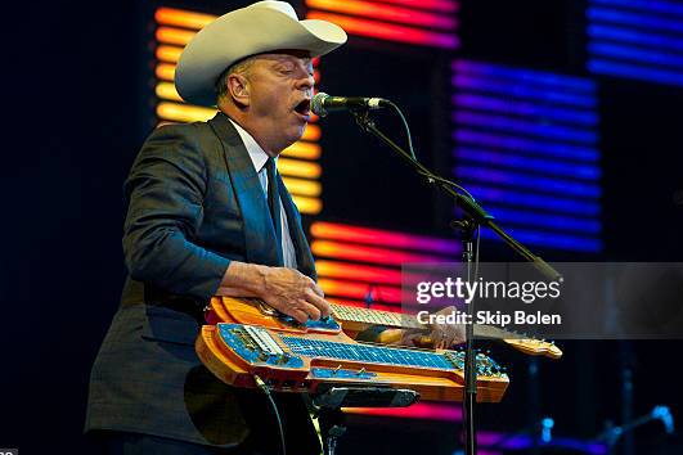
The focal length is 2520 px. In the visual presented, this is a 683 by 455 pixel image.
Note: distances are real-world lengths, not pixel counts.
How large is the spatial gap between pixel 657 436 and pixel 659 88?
8.99ft

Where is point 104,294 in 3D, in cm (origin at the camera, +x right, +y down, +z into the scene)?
(-110, 31, 1172)

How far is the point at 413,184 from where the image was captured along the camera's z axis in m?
14.1

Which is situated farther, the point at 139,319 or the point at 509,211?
the point at 509,211

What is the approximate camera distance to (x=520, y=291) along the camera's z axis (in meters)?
12.9

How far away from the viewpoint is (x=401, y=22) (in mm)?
14362

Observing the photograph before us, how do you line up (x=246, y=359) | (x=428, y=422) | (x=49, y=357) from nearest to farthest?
(x=246, y=359) < (x=49, y=357) < (x=428, y=422)

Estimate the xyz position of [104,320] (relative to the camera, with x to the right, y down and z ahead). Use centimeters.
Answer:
(-110, 43, 1172)

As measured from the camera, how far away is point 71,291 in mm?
11590

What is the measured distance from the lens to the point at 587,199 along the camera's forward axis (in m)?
15.0

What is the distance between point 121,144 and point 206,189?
16.2ft

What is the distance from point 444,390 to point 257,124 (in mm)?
1183

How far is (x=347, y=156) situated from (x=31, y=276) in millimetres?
2824

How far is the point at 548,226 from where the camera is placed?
1473cm

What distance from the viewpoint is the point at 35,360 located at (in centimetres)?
1140

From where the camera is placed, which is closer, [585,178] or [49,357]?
[49,357]

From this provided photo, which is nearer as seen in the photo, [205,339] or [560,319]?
[205,339]

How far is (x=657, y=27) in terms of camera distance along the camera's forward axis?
52.9 feet

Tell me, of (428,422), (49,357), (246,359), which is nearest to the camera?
(246,359)

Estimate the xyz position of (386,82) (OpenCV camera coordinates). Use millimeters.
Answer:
(259, -831, 14481)

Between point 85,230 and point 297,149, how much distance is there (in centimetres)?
187

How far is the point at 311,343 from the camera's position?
21.5 feet

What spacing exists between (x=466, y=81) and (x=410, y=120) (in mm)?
438
